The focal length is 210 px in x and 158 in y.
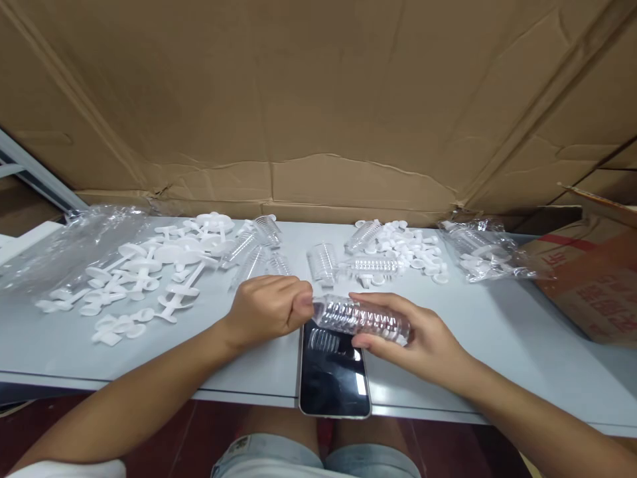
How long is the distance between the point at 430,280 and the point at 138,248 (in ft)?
1.718

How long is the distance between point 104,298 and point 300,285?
0.327 metres

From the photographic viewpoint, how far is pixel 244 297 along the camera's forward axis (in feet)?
0.663

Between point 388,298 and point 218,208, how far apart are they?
43.8cm

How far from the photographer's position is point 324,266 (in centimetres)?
36.9

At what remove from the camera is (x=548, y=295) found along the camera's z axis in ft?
1.219

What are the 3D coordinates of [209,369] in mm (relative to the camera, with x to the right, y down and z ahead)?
(-113, 179, 210)

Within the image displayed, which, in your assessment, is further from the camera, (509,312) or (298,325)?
(509,312)

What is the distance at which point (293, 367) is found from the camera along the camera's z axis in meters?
0.263

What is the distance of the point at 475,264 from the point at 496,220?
178 millimetres

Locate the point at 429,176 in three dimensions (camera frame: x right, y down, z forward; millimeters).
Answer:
(209, -157, 415)

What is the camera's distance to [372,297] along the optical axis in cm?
21.4

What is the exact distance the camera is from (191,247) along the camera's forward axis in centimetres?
37.5

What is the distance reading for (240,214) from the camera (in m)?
0.483

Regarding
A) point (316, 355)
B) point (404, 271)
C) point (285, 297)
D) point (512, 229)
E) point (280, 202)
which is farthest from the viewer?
point (512, 229)

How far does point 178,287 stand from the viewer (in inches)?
11.80

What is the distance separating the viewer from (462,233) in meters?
0.456

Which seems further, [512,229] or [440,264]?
[512,229]

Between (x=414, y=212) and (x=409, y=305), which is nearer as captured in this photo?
(x=409, y=305)

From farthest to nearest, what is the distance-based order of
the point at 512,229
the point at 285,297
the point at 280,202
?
the point at 512,229 → the point at 280,202 → the point at 285,297

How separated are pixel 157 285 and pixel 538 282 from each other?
2.077 ft

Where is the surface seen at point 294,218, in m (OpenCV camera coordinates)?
(-0.059, -0.065, 0.486)

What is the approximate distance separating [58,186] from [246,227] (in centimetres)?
42.8
